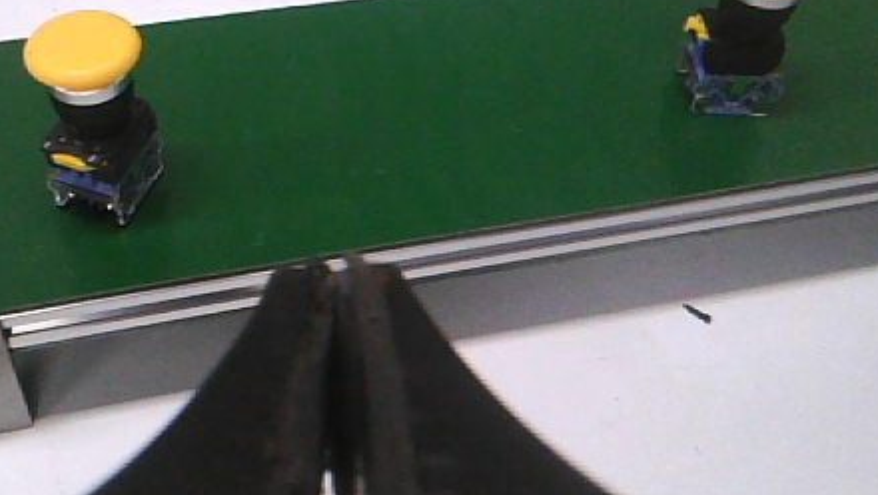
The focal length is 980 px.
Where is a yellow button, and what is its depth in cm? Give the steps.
Location: (80, 50)
Endpoints: (24, 50), (140, 50)
Size in pixels = 140 − 24 = 116 px
Real size ≈ 3.9 cm
Distance from the camera = focal length × real size / size in pixels = 980 × 3.9 / 116 = 32.9 cm
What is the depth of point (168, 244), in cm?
36.4
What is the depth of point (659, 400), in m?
0.40
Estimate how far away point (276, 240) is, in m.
0.37
